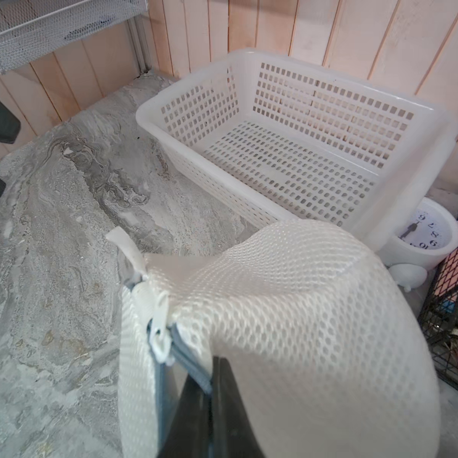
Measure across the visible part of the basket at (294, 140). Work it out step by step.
Real size ≈ 36.3 cm
Edge pixels: (150, 100), (425, 193)
Size in the image = √((425 − 150)² + (193 − 100)²) = 290 px
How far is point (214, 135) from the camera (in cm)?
48.0
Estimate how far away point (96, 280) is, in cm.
34.3
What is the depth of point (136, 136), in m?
0.527
